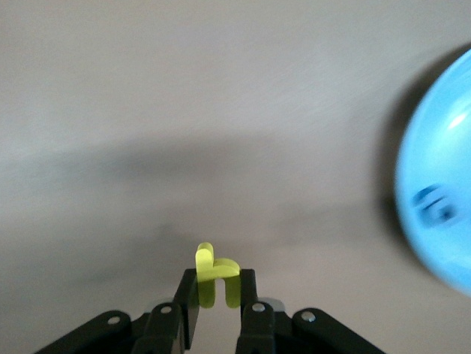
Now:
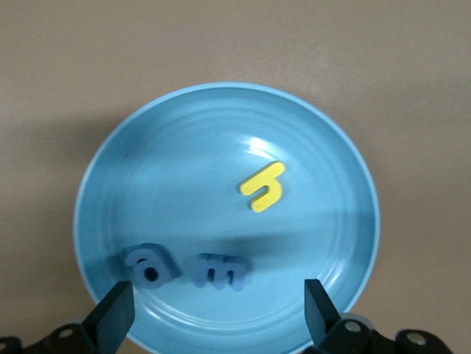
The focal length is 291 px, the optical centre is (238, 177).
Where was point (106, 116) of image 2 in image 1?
[403, 66]
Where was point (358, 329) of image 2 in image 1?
on the gripper
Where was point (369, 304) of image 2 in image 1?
out of view
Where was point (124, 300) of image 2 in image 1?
on the gripper
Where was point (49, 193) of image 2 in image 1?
[345, 143]
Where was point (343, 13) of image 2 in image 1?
out of view
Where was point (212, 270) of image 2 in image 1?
out of view
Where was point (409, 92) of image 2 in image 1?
out of view
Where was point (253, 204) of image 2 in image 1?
out of view
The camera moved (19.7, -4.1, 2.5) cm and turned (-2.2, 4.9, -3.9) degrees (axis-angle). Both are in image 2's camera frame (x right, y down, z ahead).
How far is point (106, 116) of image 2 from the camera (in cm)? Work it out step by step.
In image 1: (403, 66)
Lens distortion: small
Without the rotation = (403, 66) rotated by (2.2, -4.9, 3.9) degrees = (381, 69)
Parallax in x = 381 - 106 = 275 px
Pixels from centre = 381 - 238 = 143 px
Depth = (focal length * move right - pixels from centre * move ahead) / parallax = (291 * 19.7 - 143 * 2.5) / 275 = (5732.7 - 357.5) / 275 = 5375.2 / 275 = 19.5 cm
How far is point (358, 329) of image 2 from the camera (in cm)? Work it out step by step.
In image 1: it moves with the camera, so can't triangulate
Depth by eye ~ 10.1 cm
